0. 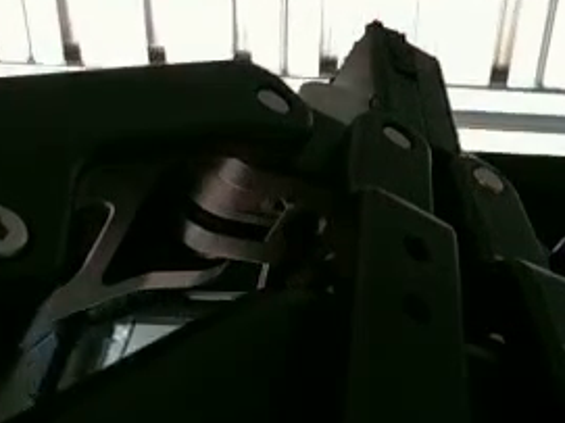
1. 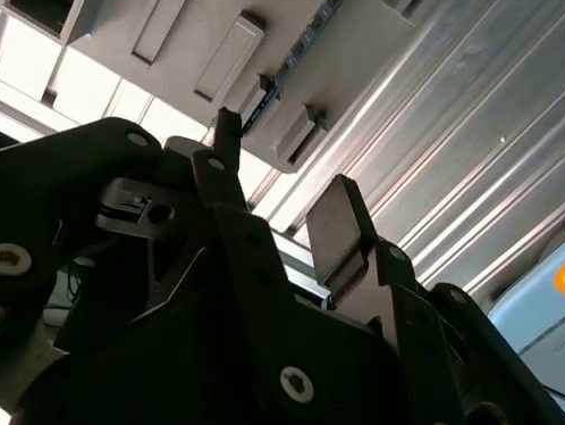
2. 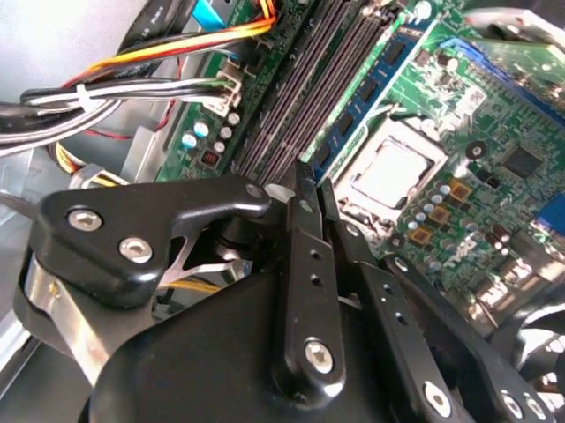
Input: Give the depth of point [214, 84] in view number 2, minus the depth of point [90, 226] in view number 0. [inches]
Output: 2.0 inches
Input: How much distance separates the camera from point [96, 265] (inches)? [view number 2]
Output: Around 2.7 inches
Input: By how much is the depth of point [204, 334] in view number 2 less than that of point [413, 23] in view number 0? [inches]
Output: 11.6 inches
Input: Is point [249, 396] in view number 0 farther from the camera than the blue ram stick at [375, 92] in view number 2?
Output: No
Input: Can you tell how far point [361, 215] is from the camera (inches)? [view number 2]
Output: Around 8.7 inches
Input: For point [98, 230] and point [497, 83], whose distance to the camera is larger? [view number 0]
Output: Point [497, 83]
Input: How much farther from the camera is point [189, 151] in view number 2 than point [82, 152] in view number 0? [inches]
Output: 4.2 inches
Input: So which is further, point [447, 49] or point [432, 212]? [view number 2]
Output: Point [432, 212]
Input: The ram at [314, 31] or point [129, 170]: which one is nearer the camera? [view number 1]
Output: Point [129, 170]
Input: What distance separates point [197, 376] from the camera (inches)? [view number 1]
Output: Around 2.7 inches
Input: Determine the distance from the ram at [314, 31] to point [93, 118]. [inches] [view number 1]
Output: Around 6.3 inches
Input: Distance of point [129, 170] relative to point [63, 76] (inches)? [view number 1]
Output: Around 8.9 inches
